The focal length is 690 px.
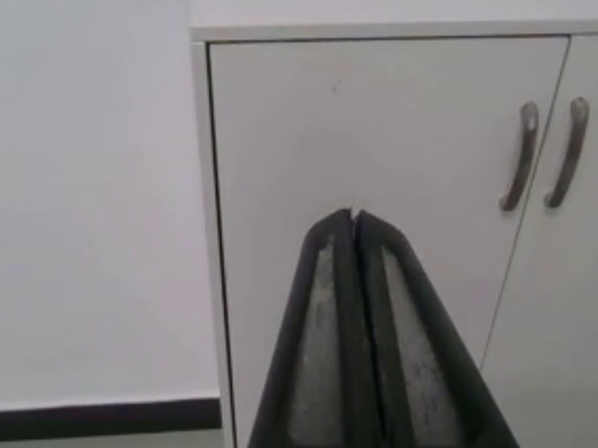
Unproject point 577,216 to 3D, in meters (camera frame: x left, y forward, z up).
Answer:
(-0.244, 0.607, 0.006)

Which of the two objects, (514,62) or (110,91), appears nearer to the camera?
(514,62)

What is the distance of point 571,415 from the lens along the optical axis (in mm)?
793

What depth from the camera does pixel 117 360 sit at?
41.81 inches

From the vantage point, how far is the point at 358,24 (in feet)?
1.559

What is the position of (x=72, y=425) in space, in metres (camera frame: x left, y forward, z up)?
(0.371, 1.120, -0.332)

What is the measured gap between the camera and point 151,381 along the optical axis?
1.098 m

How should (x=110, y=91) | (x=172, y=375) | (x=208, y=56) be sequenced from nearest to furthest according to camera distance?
(x=208, y=56) < (x=110, y=91) < (x=172, y=375)

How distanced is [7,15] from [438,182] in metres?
0.497

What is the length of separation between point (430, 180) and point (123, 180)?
45.2 centimetres

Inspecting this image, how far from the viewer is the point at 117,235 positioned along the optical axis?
92.3cm

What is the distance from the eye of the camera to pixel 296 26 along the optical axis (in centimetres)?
46.9

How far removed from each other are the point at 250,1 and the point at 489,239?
0.937 feet

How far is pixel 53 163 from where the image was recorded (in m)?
0.851

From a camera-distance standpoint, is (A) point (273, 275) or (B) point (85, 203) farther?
(B) point (85, 203)

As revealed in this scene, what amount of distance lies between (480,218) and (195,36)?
0.934 ft

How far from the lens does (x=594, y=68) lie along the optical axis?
52.3 centimetres

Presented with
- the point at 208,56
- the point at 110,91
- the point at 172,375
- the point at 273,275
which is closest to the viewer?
the point at 208,56

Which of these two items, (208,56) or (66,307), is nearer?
(208,56)

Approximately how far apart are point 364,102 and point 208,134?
0.115 metres

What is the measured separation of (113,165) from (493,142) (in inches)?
19.45

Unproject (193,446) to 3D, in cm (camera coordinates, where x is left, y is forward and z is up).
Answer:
(17.6, 113.9, -37.3)

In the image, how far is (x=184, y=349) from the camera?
106.7cm
